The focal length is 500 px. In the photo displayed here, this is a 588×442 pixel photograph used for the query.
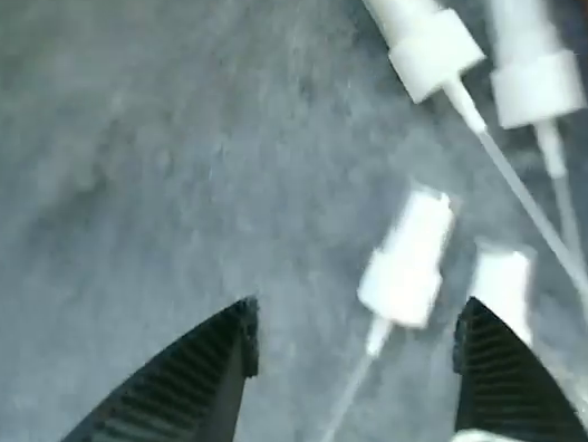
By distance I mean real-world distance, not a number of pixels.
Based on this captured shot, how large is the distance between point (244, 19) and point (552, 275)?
5.14 inches

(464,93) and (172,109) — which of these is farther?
(172,109)

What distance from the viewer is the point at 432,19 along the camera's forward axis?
5.60 inches

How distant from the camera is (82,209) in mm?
184

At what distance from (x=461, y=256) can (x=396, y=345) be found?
39mm

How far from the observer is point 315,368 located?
184mm

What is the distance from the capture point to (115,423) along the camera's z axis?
0.086 metres

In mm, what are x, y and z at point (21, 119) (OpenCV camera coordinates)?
(-98, -36, 181)

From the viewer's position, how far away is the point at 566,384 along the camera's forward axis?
0.173m

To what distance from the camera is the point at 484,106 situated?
161 millimetres

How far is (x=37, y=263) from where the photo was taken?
0.625 ft

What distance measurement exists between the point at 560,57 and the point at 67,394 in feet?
0.681

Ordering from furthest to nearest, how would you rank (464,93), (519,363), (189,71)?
(189,71) > (464,93) > (519,363)

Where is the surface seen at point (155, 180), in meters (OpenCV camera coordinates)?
(-0.049, -0.014, 0.179)

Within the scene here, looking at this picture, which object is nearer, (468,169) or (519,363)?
(519,363)

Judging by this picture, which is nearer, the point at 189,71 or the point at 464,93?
the point at 464,93

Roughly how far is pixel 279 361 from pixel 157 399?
96mm

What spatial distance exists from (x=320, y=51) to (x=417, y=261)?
2.90 inches

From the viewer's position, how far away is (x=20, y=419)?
0.205 metres

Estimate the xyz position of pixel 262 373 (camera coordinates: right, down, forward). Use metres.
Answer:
(-0.012, 0.057, 0.187)

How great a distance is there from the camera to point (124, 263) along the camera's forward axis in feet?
0.611

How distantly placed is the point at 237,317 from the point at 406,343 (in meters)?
0.079

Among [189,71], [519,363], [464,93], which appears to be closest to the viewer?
[519,363]
